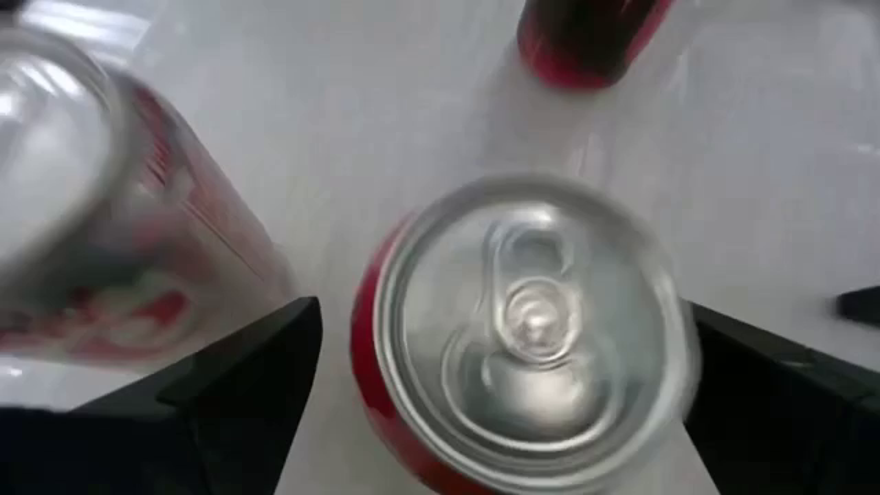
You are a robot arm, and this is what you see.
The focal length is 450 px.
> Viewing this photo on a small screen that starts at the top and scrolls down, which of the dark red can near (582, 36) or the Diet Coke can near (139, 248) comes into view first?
The dark red can.
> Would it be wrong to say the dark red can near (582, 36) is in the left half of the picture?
Yes.
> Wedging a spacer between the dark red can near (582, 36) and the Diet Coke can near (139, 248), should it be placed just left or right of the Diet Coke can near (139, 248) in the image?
Right.
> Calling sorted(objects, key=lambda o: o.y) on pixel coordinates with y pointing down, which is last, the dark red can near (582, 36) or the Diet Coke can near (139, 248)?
The Diet Coke can.
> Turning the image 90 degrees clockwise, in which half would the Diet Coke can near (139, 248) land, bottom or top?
Top.
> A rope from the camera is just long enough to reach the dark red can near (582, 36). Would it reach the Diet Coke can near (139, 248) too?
Yes.
